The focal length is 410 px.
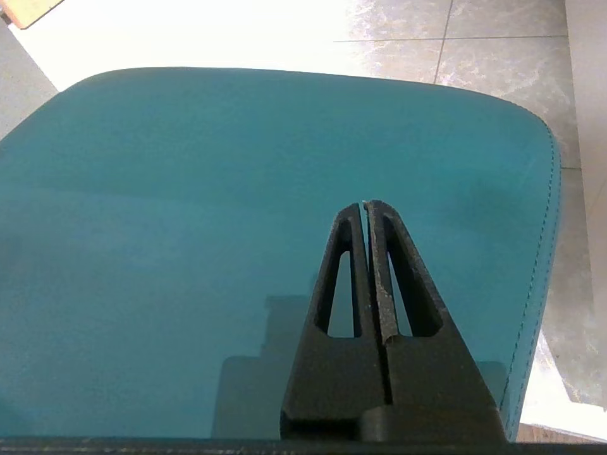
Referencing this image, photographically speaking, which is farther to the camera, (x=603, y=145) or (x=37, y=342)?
(x=603, y=145)

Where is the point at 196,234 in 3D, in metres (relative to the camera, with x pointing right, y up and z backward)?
(-0.058, -0.004, -0.229)

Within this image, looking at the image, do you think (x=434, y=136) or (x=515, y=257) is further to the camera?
(x=434, y=136)

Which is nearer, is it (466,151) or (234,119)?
(466,151)

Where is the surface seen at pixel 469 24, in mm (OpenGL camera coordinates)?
(578, 707, -1375)

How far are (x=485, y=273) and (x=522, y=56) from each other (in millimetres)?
1308

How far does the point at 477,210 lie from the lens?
0.642 ft

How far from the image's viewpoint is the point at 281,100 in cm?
28.1

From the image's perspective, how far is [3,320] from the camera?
22.5cm

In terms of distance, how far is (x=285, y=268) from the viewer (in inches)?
7.96

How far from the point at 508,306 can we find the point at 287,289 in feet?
0.321

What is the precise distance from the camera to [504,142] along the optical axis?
0.718 feet

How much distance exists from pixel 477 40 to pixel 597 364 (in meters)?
1.081

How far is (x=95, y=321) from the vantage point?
21.0 cm

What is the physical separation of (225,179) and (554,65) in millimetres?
1274

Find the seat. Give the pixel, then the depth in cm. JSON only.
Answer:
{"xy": [182, 221], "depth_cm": 23.8}

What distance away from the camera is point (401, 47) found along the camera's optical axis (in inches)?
54.36

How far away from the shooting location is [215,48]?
165.8 centimetres
